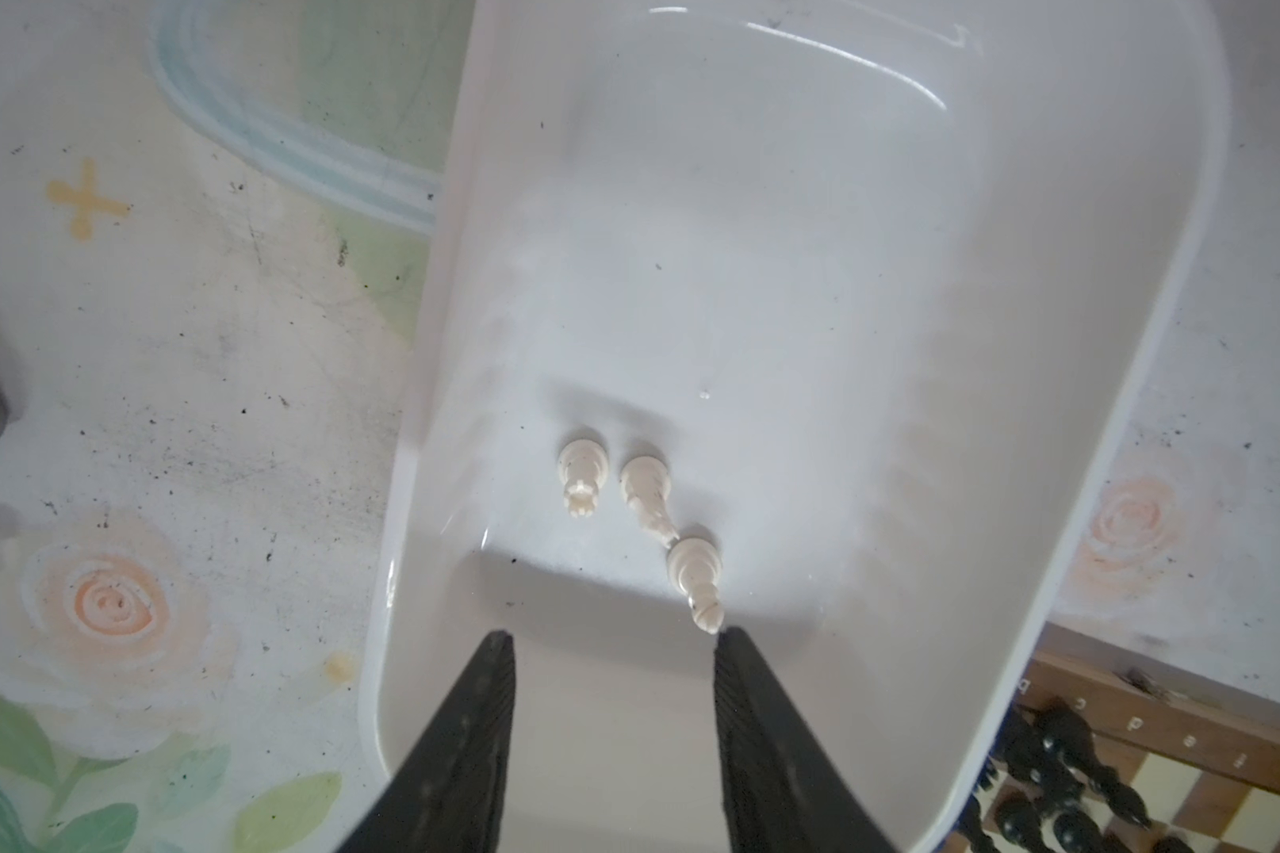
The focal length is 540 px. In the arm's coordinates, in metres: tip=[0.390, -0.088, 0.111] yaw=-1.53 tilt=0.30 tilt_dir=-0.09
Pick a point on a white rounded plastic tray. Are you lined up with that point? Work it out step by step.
White rounded plastic tray: pixel (781, 231)
Going straight down, the gripper lands at: (602, 478)
Error right in the image ≈ 0.059 m
Error up in the image ≈ 0.076 m
Image right, in the arm's axes = (cos(yaw), sin(yaw)) = (cos(-1.53), sin(-1.53)) = (0.041, -0.999)
Image up, in the arm's axes = (-sin(yaw), cos(yaw)) = (0.999, 0.041)
Move = error right * image right + error up * image up = 0.059 * (0.041, -0.999) + 0.076 * (0.999, 0.041) = (0.078, -0.056) m
Goal = tip + move = (0.390, -0.088) + (0.078, -0.056) = (0.468, -0.144) m
Length of the move = sqrt(0.078^2 + (-0.056)^2) = 0.096 m
Lined up (within 0.02 m)? 0.096 >= 0.02, so no
